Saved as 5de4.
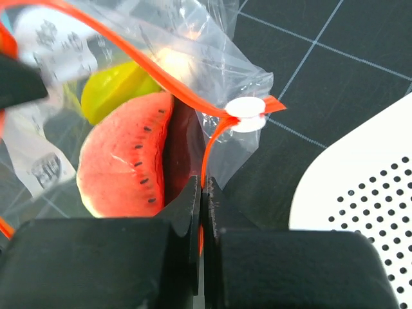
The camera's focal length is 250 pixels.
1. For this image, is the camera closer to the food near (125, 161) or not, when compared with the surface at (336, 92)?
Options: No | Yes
Yes
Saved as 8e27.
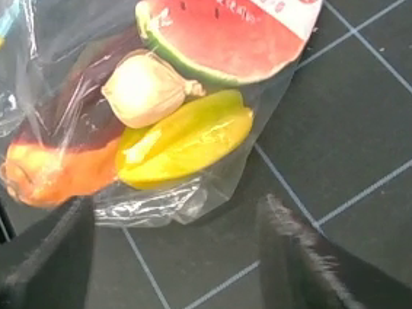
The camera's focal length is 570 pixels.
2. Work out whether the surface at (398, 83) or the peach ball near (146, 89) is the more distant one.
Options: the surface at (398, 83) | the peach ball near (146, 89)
the surface at (398, 83)
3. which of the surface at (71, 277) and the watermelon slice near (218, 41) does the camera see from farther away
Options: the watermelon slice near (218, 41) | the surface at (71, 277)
the watermelon slice near (218, 41)
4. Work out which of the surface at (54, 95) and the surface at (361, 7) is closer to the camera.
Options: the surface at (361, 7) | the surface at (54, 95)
the surface at (54, 95)
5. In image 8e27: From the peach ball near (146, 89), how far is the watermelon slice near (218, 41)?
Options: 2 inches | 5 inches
2 inches
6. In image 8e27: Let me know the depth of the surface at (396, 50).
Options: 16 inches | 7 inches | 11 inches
16 inches
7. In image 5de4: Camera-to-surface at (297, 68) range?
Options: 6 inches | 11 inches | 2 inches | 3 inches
11 inches
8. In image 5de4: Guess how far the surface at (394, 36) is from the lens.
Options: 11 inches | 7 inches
11 inches
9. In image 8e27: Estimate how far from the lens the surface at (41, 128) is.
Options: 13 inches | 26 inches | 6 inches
13 inches
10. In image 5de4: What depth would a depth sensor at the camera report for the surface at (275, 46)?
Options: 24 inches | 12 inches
12 inches
